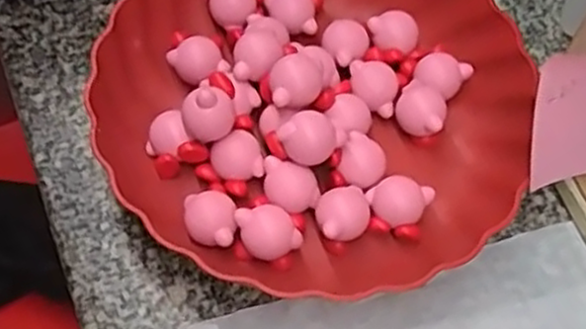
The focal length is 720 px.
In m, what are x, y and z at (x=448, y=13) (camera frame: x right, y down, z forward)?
(0.097, -0.094, 0.459)

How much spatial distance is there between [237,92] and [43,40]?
0.145 metres

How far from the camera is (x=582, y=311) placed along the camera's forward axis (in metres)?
0.390

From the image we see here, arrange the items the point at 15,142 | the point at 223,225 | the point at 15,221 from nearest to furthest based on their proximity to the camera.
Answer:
the point at 223,225
the point at 15,221
the point at 15,142

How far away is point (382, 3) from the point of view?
0.478m

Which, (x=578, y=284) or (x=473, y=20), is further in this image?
(x=473, y=20)

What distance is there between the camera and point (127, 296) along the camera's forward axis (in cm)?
38.7

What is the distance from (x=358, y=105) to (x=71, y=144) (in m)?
0.173

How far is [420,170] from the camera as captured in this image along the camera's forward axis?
1.416 feet

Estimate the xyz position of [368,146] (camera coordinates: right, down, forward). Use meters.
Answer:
(0.042, -0.010, 0.407)

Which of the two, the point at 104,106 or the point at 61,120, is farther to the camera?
the point at 61,120

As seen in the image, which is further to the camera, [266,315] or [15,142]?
[15,142]

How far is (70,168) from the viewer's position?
0.425m

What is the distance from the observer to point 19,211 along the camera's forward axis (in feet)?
1.861

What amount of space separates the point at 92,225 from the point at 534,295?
24.9 centimetres

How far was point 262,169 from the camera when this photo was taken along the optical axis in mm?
404

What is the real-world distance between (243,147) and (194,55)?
75mm

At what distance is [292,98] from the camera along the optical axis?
1.303 feet

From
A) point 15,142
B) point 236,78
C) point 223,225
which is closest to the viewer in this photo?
point 223,225

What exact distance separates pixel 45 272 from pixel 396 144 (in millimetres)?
335

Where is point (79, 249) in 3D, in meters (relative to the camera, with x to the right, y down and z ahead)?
(-0.119, 0.047, 0.399)

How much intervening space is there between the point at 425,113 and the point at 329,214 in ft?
0.290

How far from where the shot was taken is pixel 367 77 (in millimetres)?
435
